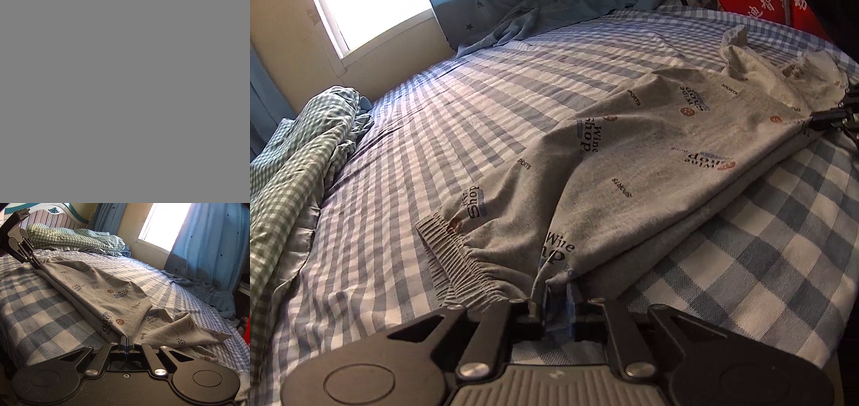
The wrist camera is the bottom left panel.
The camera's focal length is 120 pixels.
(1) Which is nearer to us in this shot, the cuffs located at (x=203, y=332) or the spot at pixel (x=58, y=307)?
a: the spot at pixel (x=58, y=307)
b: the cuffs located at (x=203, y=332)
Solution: a
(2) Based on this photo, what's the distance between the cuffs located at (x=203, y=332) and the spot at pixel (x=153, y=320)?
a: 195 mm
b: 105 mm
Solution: a
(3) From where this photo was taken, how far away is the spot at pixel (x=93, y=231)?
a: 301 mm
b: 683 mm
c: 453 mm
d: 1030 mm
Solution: d
